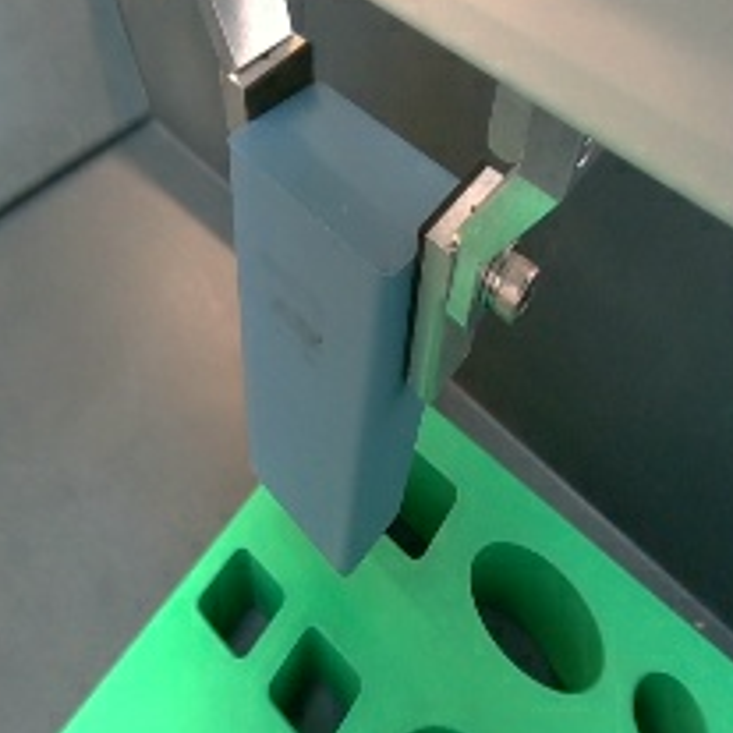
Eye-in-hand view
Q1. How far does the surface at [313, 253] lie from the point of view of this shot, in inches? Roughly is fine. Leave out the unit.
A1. 5

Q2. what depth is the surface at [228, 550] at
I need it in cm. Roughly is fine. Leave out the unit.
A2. 23

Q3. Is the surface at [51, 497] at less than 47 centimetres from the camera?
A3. Yep

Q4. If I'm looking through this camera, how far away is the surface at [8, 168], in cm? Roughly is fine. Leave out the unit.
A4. 39

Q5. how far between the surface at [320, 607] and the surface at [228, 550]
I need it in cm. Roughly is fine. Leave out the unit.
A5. 4

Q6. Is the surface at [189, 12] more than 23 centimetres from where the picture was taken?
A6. Yep

